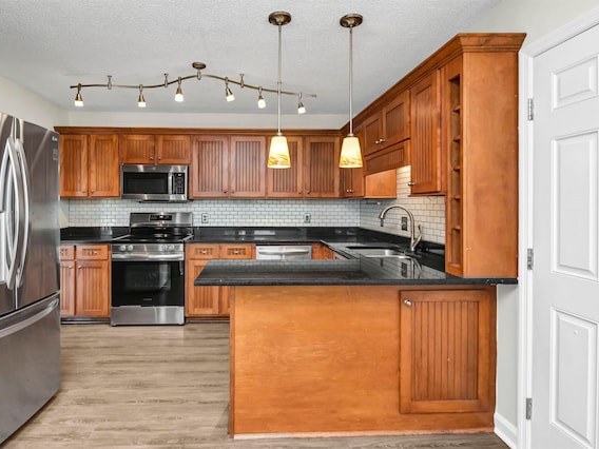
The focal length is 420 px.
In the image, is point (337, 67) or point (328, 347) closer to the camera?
point (328, 347)

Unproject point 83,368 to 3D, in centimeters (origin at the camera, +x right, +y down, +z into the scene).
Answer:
(-169, 113, 328)

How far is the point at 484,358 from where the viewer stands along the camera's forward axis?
92.9 inches

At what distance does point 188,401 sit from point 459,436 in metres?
1.66

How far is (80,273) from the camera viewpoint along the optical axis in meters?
4.50

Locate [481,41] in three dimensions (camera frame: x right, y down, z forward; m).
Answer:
(0.93, -0.93, 2.15)

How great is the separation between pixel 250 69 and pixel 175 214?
7.64ft

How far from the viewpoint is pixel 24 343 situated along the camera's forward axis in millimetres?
2379

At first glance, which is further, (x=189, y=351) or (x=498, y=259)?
(x=189, y=351)

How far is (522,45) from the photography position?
2.15m

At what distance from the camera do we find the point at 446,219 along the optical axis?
2370mm

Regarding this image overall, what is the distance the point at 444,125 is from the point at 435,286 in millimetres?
891

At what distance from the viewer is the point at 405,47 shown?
308 centimetres

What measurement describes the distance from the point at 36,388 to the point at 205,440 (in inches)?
43.0

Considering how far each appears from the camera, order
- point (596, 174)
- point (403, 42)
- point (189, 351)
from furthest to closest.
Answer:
point (189, 351) > point (403, 42) > point (596, 174)

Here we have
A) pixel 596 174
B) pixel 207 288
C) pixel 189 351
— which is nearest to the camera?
pixel 596 174

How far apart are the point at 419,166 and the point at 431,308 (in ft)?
2.92

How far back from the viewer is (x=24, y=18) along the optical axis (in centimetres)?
259

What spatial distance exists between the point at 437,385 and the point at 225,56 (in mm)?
2698

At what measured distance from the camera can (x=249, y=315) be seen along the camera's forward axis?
7.44 feet

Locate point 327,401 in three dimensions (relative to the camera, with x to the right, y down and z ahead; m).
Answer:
(0.15, 0.97, 2.31)

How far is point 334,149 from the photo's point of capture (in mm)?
5055
